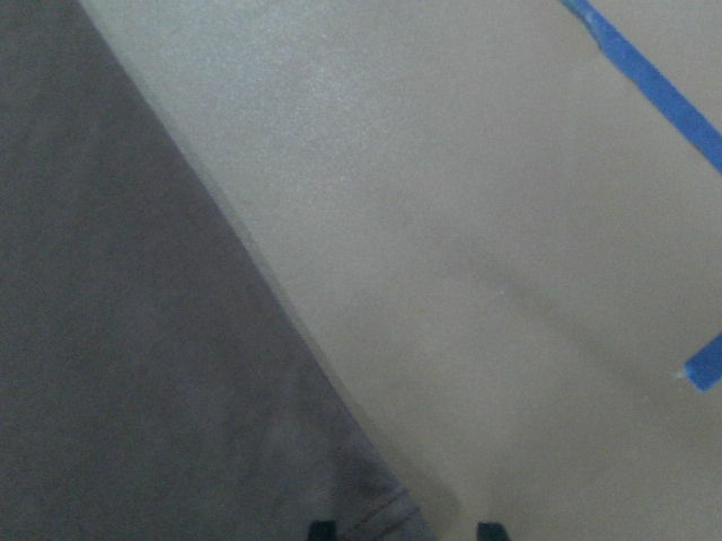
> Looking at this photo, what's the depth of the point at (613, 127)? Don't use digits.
Eighteen centimetres
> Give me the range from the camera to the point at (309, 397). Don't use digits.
Seventeen centimetres
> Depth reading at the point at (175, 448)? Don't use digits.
Seventeen centimetres
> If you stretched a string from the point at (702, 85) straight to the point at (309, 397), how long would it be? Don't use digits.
Seventeen centimetres
